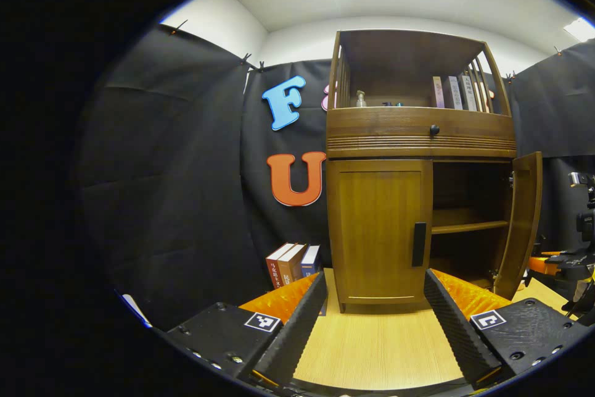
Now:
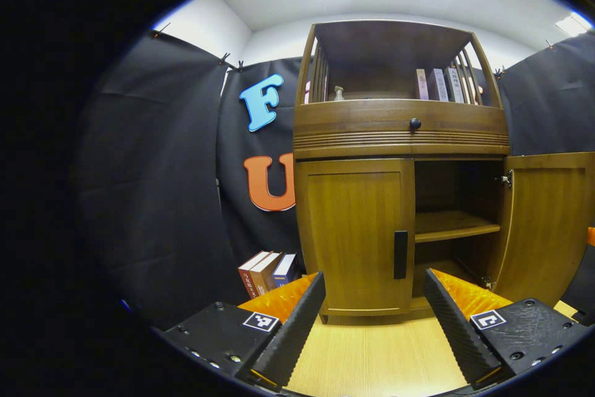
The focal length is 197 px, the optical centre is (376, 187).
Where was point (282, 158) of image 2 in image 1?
[305, 156]
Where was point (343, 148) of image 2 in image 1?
[371, 149]
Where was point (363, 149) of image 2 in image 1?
[389, 151]
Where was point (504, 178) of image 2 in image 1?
[510, 178]
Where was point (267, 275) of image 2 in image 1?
[294, 264]
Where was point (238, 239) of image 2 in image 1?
[259, 233]
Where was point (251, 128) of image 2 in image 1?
[274, 127]
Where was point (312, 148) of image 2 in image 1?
[344, 148]
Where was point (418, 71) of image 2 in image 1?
[435, 79]
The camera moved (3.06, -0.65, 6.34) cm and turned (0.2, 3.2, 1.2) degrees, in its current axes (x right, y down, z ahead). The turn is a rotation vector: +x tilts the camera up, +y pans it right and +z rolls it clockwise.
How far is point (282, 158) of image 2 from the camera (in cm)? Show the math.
Match in image 1: (305, 156)
Lens distortion: too large to triangulate
Depth ≈ 82.7 cm
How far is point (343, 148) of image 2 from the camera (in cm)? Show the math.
Match in image 1: (371, 149)
Lens distortion: too large to triangulate
Depth ≈ 40.5 cm
